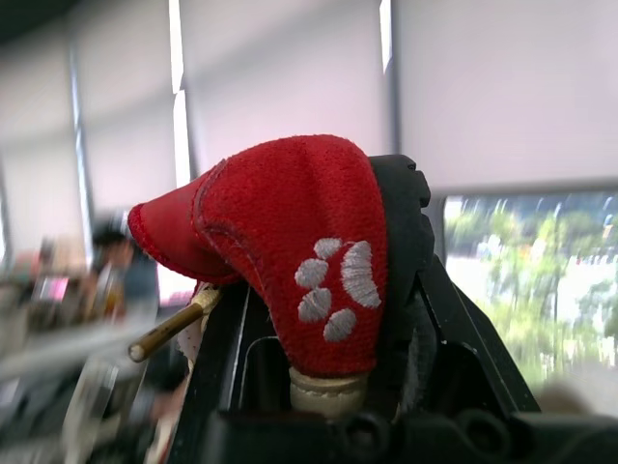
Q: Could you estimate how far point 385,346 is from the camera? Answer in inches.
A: 2.5 in
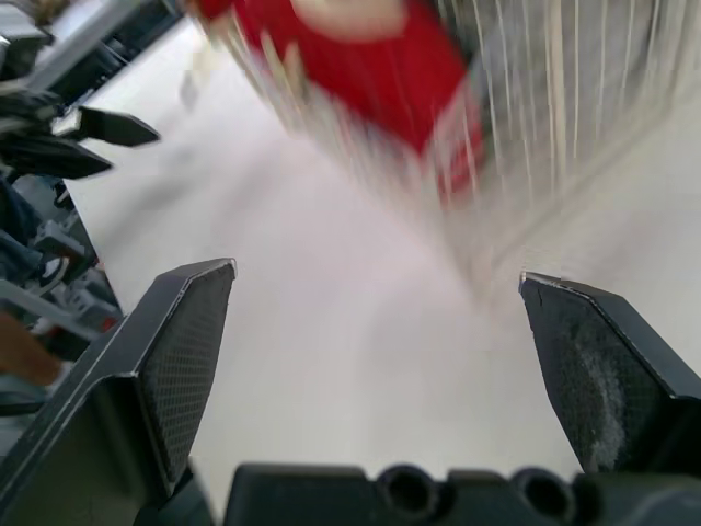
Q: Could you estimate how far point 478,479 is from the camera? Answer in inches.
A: 2.1 in
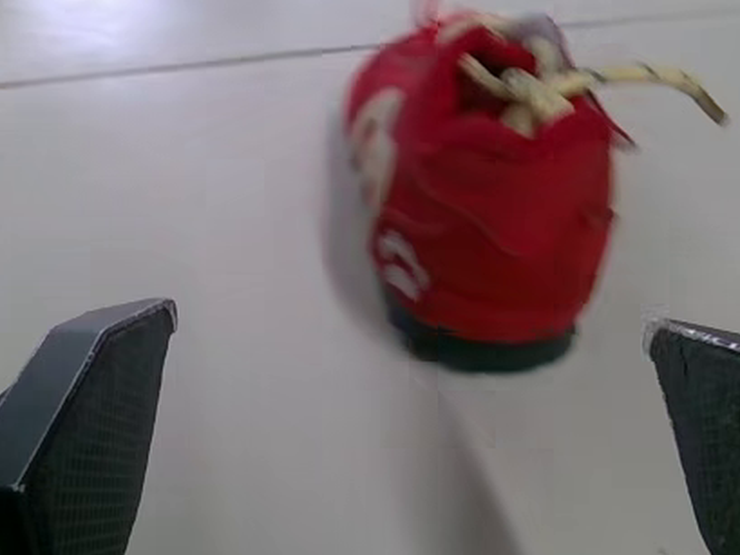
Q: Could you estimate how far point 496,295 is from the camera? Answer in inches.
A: 6.0 in
